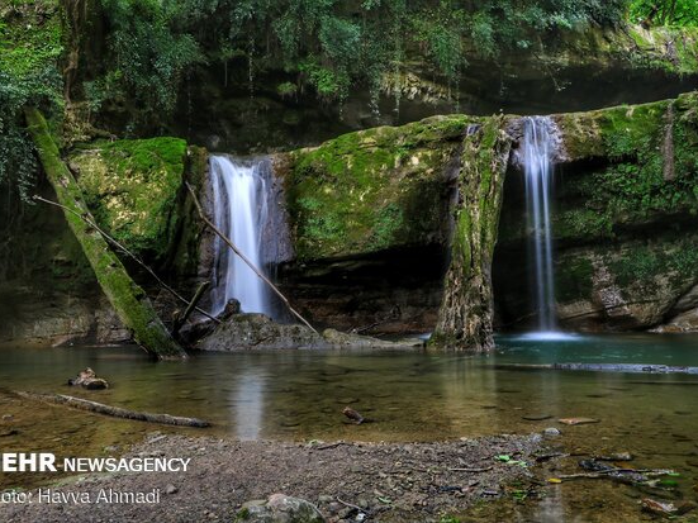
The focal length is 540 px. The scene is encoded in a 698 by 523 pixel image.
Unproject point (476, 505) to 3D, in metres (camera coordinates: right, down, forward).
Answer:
(0.51, 0.97, 2.12)

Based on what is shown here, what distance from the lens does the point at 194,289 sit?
11.1 m

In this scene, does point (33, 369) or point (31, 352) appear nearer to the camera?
point (33, 369)

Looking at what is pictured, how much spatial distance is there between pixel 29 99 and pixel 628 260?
12754 mm

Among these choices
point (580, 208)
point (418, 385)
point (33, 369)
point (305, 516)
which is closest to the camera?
point (305, 516)

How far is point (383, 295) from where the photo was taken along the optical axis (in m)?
12.3

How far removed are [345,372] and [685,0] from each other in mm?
24007

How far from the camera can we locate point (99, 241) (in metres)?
9.06

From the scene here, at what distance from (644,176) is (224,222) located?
8773mm

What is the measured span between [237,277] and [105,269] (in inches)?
121

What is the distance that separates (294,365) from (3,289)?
7863 millimetres

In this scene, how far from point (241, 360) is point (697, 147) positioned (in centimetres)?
967

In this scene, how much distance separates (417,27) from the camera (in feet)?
48.2

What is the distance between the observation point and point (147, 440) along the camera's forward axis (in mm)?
3136

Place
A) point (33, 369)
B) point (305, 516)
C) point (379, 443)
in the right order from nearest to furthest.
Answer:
point (305, 516) → point (379, 443) → point (33, 369)

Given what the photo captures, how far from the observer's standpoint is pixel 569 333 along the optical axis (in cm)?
1154

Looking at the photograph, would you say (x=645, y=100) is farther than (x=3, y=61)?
Yes

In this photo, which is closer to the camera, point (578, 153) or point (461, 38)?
point (578, 153)

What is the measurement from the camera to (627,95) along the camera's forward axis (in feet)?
53.4

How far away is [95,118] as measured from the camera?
469 inches

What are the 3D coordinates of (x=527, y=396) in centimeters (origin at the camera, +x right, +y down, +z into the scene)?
(145, 110, 436)

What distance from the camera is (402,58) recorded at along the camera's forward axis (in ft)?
47.8

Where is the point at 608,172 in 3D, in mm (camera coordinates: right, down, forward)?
(5423, -1852, 11212)
